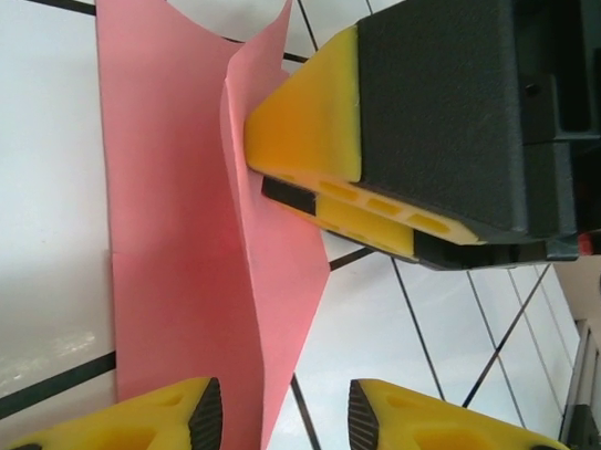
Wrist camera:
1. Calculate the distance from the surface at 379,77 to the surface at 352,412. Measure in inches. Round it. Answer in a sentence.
That's roughly 3 inches.
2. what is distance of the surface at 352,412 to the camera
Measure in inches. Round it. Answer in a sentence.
Its depth is about 4 inches.
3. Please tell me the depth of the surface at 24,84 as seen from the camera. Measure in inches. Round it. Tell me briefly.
4 inches from the camera.
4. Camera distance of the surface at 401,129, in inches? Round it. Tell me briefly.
Somewhere near 4 inches.
